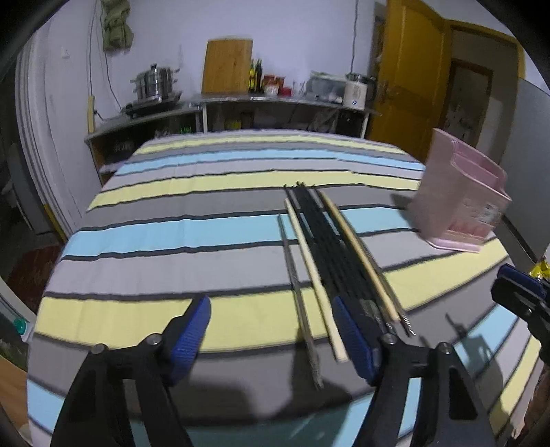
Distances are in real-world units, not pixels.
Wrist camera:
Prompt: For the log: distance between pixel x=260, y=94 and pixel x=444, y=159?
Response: 130.6 cm

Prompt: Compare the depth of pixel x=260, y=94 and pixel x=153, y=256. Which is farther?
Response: pixel x=260, y=94

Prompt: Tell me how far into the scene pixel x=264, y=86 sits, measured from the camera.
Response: 117.2 cm

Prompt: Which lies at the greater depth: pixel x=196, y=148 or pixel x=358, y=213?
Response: pixel x=196, y=148

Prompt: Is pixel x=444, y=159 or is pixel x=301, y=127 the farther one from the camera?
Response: pixel x=301, y=127

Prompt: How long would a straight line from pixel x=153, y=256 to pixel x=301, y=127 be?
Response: 155.1 cm

